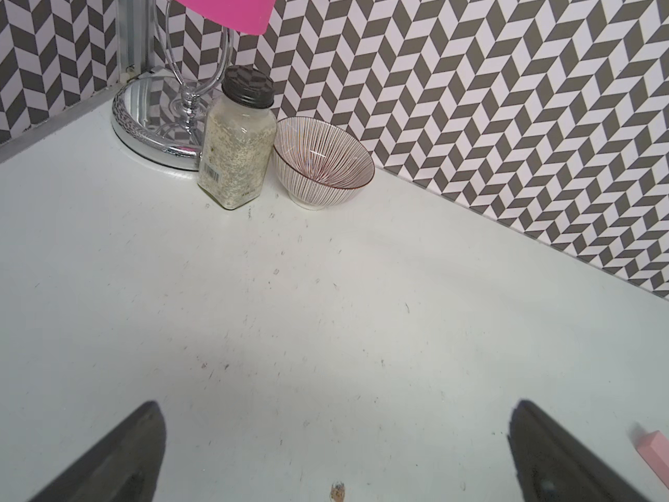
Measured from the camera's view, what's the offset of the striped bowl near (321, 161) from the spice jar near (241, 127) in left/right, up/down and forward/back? right 2.5 inches, down 0.3 inches, forward 4.9 inches
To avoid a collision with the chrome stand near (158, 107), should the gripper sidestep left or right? right
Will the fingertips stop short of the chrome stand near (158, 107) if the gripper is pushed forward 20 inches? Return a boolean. false
